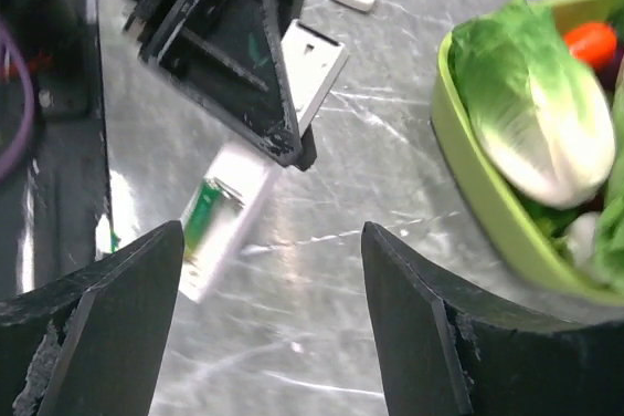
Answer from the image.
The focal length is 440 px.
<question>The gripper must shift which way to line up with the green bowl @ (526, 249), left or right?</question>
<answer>right</answer>
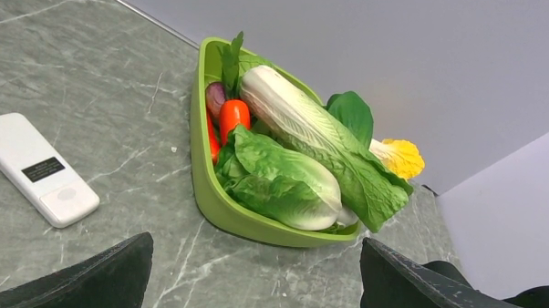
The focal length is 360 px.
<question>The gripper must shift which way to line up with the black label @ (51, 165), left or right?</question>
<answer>left</answer>
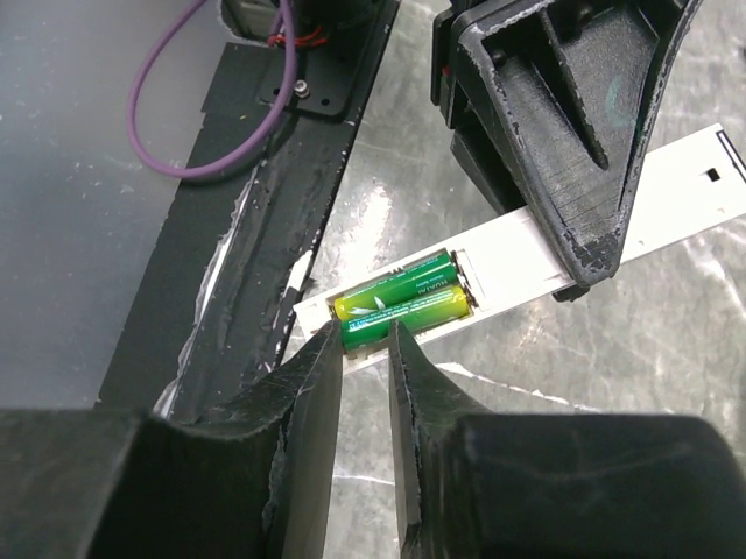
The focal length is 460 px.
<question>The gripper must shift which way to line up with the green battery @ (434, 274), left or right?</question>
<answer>right</answer>
